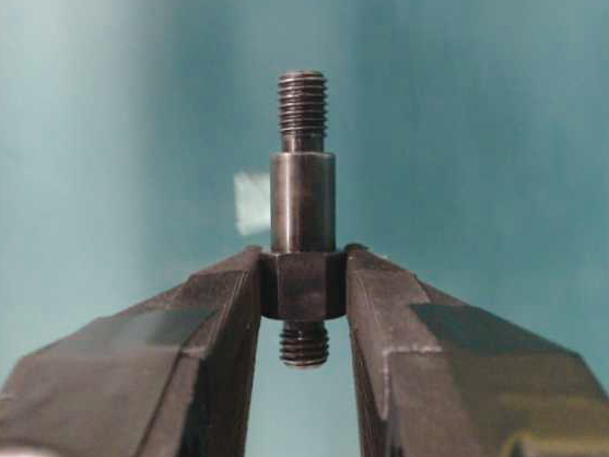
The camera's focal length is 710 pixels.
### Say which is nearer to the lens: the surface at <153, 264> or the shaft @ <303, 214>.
Looking at the surface at <153, 264> and the shaft @ <303, 214>, the camera sits closer to the shaft @ <303, 214>.

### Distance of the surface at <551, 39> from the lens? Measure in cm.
The camera sees the surface at <551, 39> at a depth of 23.0 cm.

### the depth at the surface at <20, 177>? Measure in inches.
The camera sees the surface at <20, 177> at a depth of 9.0 in.

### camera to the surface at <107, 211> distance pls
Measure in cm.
The z-distance from the camera to the surface at <107, 211> is 22.9 cm.

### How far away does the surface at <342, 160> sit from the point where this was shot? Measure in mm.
The surface at <342, 160> has a depth from the camera of 230 mm.

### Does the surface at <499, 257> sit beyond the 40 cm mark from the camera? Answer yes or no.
no

